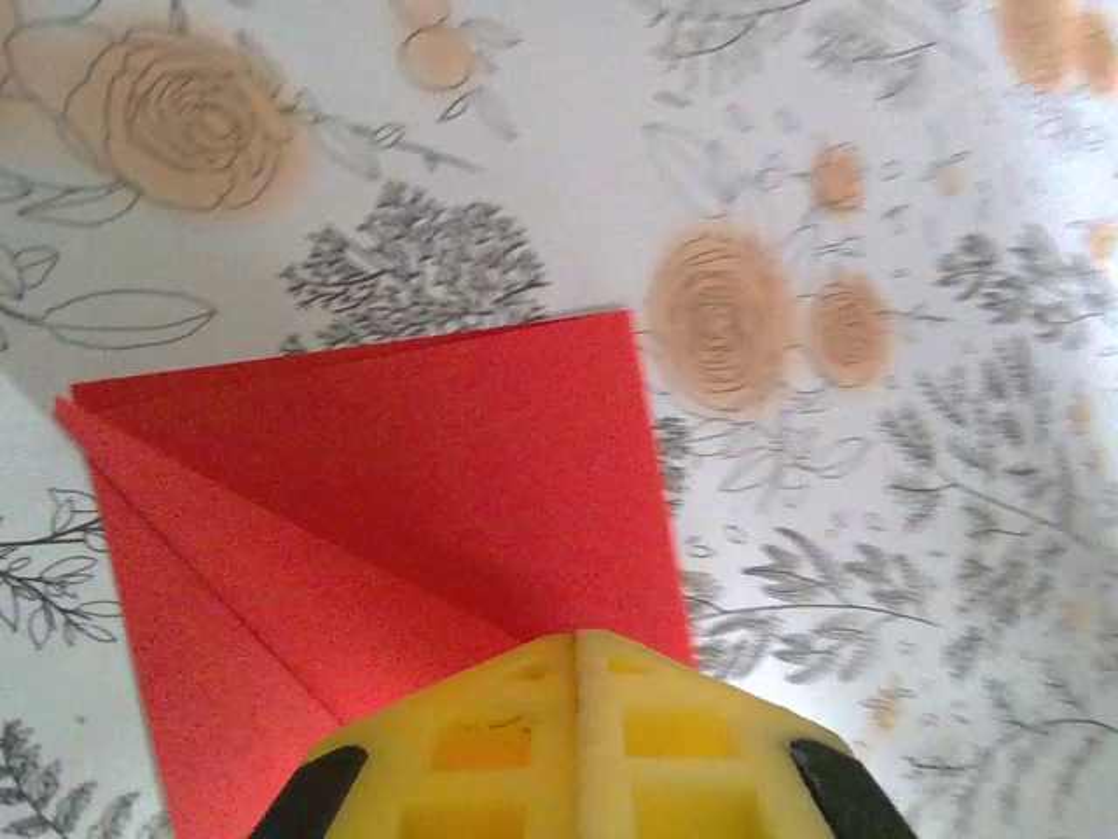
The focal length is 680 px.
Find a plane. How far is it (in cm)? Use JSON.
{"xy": [402, 507], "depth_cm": 11.3}
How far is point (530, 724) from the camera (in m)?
0.07
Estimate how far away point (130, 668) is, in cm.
9.5
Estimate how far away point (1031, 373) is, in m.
0.21
